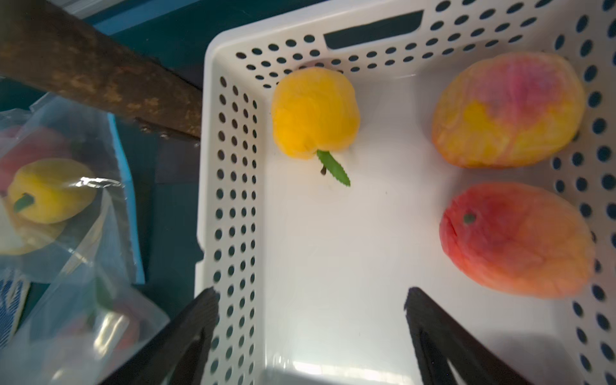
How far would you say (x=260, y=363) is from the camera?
0.697 feet

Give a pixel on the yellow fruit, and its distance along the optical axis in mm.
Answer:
(315, 112), 166 mm

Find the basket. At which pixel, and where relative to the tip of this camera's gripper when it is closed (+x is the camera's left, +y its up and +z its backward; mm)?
(233, 200), offset (66, 35, -96)

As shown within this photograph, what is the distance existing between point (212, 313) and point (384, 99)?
0.203 meters

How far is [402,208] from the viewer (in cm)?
19.1

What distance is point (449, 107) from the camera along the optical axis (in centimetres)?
14.9

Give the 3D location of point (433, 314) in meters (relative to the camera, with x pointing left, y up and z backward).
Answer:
(-0.046, -0.045, -0.079)

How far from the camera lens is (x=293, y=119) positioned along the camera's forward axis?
0.551ft

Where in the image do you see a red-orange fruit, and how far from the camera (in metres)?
[517,240], 0.119 metres

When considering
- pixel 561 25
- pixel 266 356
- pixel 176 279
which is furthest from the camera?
pixel 176 279

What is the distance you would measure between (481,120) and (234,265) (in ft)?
0.686

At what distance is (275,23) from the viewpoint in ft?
0.527

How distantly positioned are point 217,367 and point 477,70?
271 millimetres

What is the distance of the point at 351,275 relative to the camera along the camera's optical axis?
19.8cm

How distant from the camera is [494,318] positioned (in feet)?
0.539

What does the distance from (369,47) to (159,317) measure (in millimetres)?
350

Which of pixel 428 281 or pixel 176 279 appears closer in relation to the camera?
pixel 428 281

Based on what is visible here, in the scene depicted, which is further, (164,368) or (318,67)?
(318,67)

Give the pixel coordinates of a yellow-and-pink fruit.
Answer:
(509, 110)

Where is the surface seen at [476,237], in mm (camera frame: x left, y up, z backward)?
(-103, -32, -132)

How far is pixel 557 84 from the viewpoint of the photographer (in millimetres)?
121
